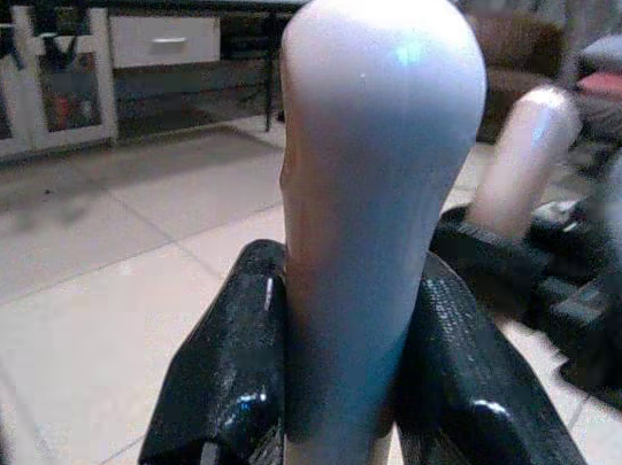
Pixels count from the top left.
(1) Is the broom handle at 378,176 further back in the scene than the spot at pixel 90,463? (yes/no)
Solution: no
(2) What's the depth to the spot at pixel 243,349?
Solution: 6.3 centimeters
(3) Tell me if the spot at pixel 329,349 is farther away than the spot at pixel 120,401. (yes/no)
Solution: no
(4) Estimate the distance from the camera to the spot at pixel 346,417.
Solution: 7.4 centimeters
